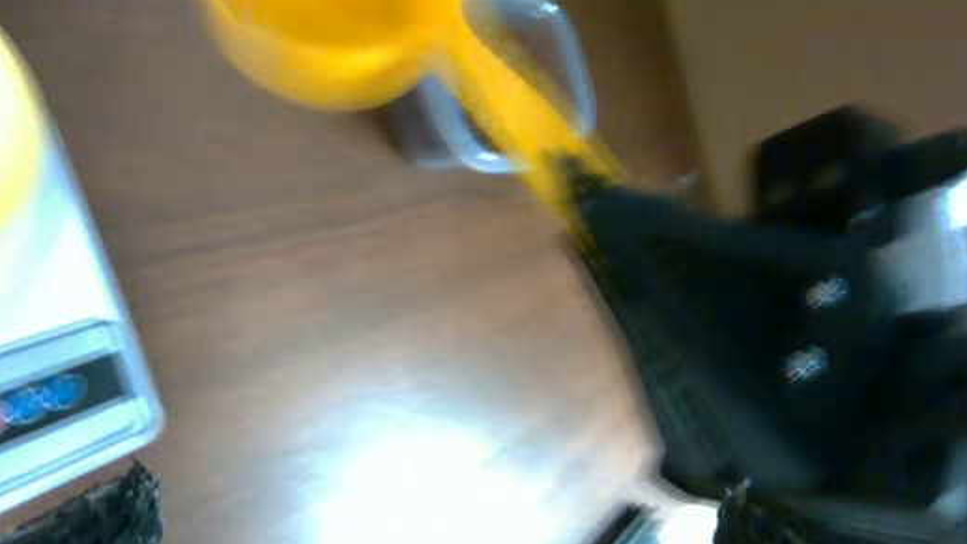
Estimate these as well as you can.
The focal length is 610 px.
the depth move for the yellow scoop @ (337, 30) to reach the scale @ (4, 402), relative to the camera, is farther
Vertical direction of the scale @ (4, 402) from the yellow scoop @ (337, 30) in the frame: down
Horizontal side of the scale @ (4, 402) where the fingertips appear: right
To reach the scale @ (4, 402), the yellow scoop @ (337, 30) would have to move horizontally in the image, toward the left.
